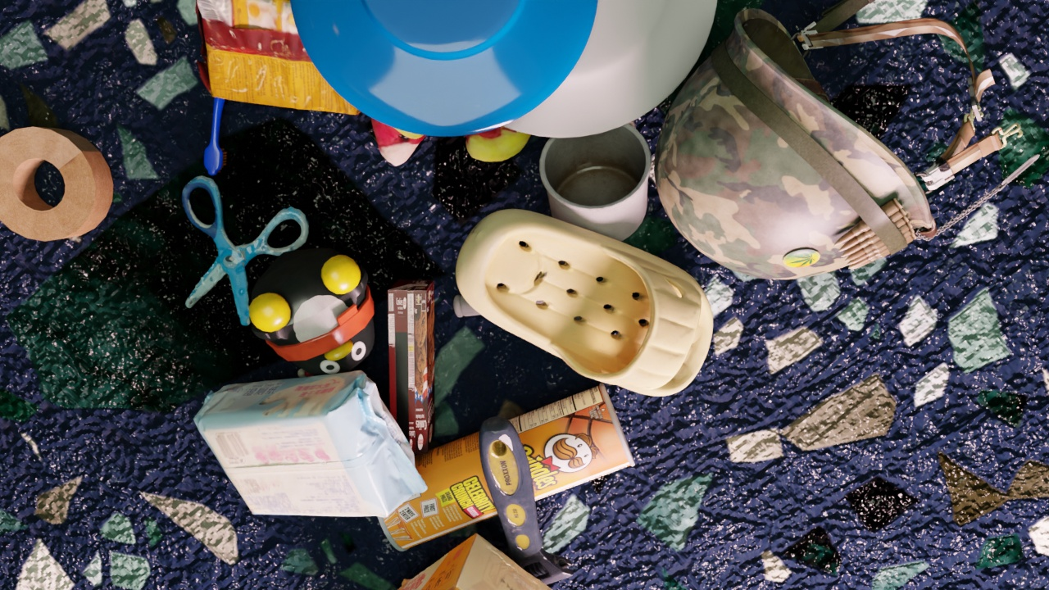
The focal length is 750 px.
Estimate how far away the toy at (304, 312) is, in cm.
62.3
